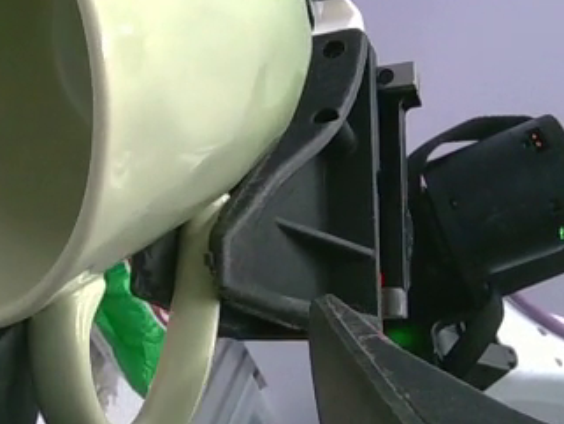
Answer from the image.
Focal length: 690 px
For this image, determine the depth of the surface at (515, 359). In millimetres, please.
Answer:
Its depth is about 363 millimetres.
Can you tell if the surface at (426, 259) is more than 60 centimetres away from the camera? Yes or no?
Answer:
No.
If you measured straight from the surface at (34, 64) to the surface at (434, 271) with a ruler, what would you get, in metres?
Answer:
Around 0.215 metres, point to point.
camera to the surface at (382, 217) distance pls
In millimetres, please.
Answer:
Depth: 237 millimetres.
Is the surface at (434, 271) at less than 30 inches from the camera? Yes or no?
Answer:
Yes.
